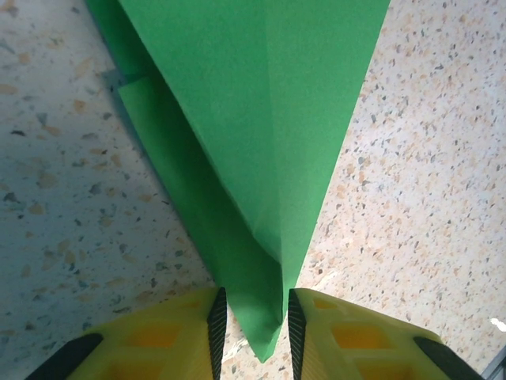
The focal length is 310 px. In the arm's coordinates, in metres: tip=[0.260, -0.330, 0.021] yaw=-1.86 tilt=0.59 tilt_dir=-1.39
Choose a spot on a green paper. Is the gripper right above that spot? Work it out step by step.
Green paper: at (264, 75)
Where the gripper would land: (246, 292)
Error right in the image ~ 0.006 m
Error up in the image ~ 0.065 m
Image right, in the arm's axes = (cos(yaw), sin(yaw)) = (cos(-1.86), sin(-1.86)) = (-0.285, -0.958)
Image up, in the arm's axes = (-sin(yaw), cos(yaw)) = (0.958, -0.285)
Move = error right * image right + error up * image up = 0.006 * (-0.285, -0.958) + 0.065 * (0.958, -0.285) = (0.061, -0.024) m
Goal = tip + move = (0.260, -0.330) + (0.061, -0.024) = (0.321, -0.354) m
Distance to move = sqrt(0.061**2 + (-0.024)**2) = 0.066 m
Lined up (within 0.02 m)? 0.066 >= 0.02, so no
